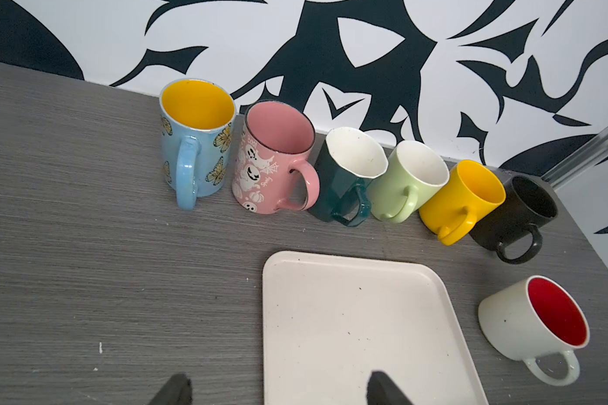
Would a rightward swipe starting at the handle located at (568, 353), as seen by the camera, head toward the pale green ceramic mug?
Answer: no
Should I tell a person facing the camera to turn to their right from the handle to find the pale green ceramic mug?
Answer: yes
